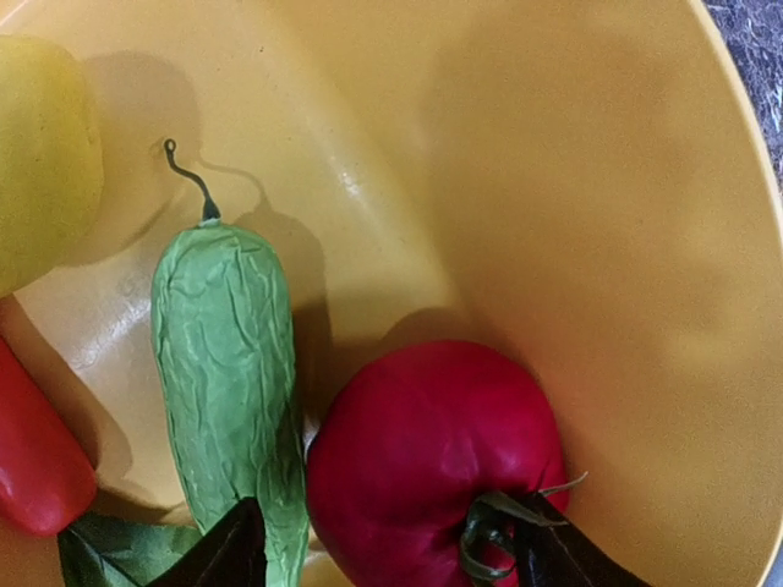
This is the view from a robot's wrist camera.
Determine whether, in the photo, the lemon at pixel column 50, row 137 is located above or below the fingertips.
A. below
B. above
B.
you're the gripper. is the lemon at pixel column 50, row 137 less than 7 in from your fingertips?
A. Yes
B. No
A.
